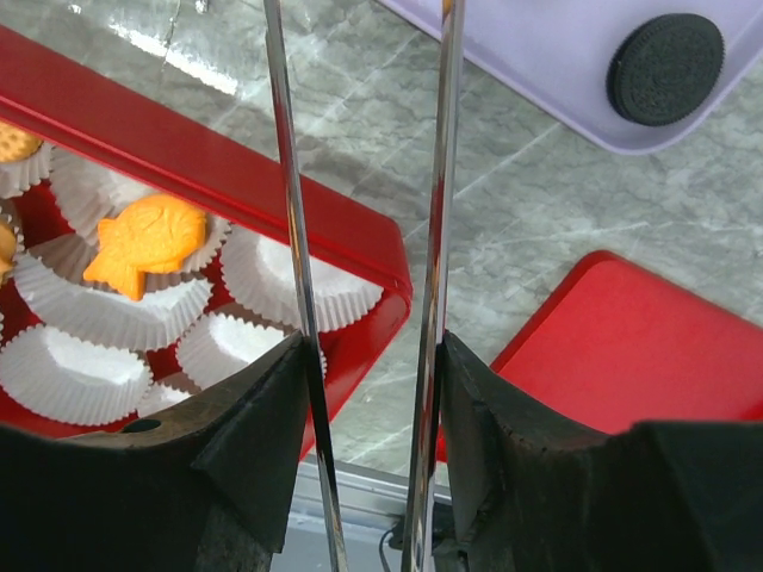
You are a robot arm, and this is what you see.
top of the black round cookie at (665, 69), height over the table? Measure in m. 0.016
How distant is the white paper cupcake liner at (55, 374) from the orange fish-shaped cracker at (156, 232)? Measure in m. 0.137
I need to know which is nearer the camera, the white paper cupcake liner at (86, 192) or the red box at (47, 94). red box
